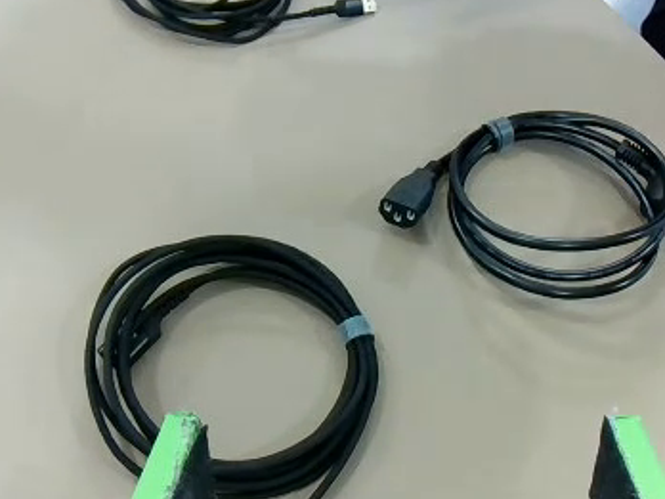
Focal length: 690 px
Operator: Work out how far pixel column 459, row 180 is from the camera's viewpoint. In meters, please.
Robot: 0.394
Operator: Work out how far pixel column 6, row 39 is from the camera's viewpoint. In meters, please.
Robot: 0.480
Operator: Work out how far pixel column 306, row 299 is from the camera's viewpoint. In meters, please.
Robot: 0.366
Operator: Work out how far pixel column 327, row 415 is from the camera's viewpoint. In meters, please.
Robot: 0.317
